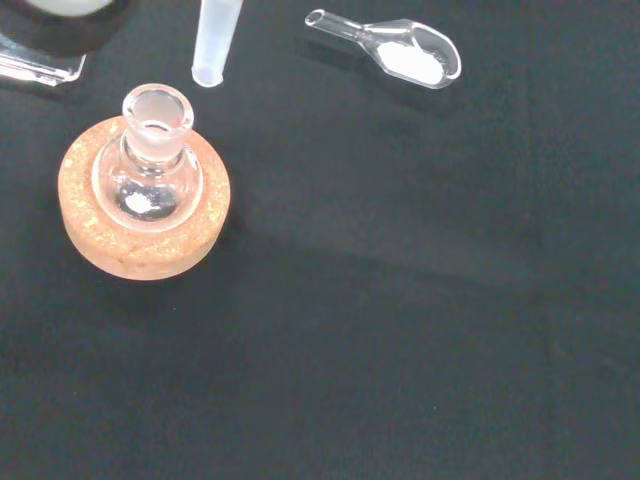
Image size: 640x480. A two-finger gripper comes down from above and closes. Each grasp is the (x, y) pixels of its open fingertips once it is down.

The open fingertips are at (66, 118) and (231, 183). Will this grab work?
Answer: Yes

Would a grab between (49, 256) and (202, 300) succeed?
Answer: No

